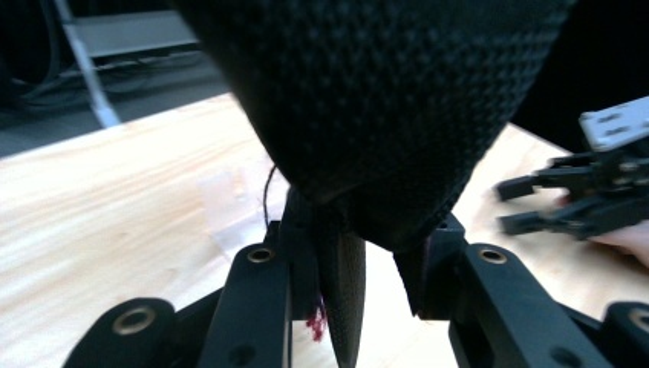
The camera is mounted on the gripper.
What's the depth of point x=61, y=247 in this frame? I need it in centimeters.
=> 30.4
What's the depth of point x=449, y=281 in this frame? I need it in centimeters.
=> 8.0
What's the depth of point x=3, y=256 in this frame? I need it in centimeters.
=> 27.1
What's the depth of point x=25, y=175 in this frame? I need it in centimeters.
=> 34.7
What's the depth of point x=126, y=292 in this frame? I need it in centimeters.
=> 30.0
